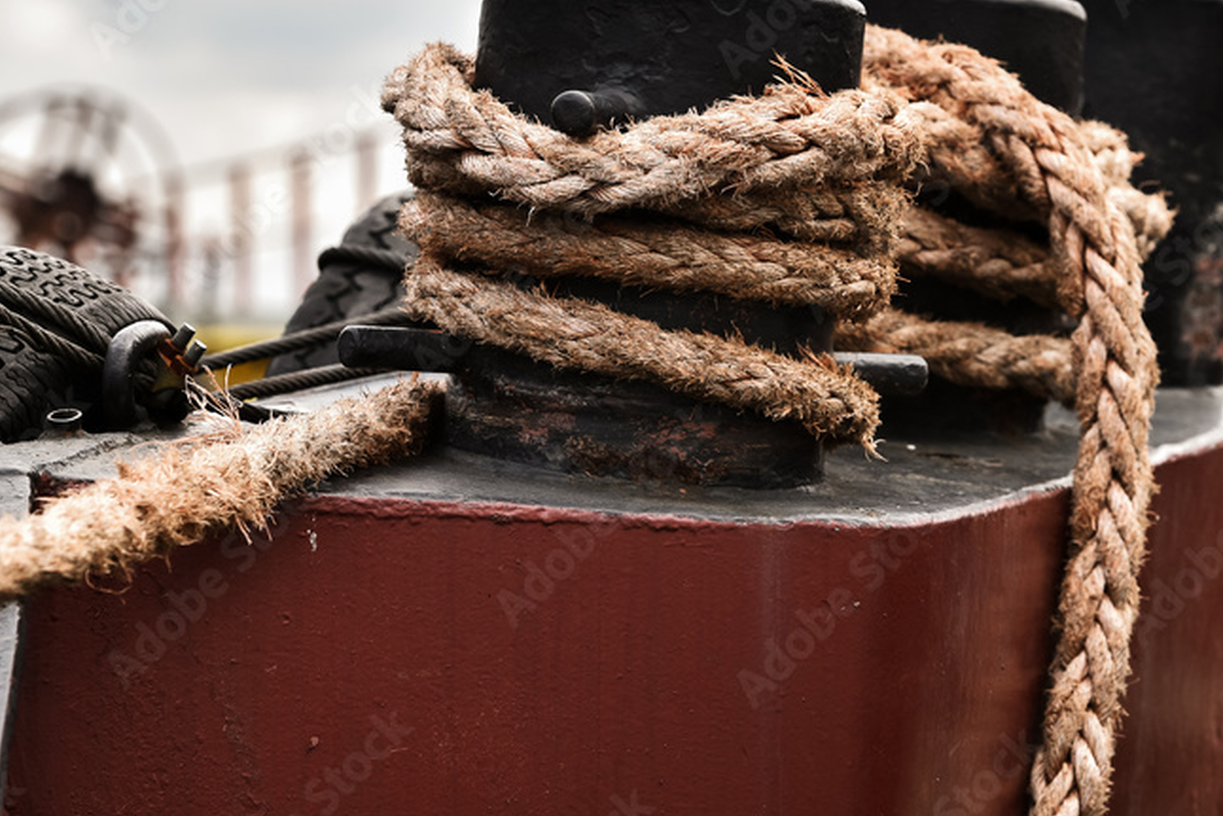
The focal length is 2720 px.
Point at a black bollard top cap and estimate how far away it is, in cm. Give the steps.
Pixel: (654, 36)
Endpoints: (479, 40), (862, 33)
Size in the image = sqrt((862 - 479)^2 + (40 - 33)^2) = 383 px
Actual size ≈ 25.0 cm
Distance = focal length * actual size / size in the image = 2720 * 25.0 / 383 = 177.5 cm
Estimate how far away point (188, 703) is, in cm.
172.6
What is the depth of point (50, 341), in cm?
195.1
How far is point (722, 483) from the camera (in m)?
1.794
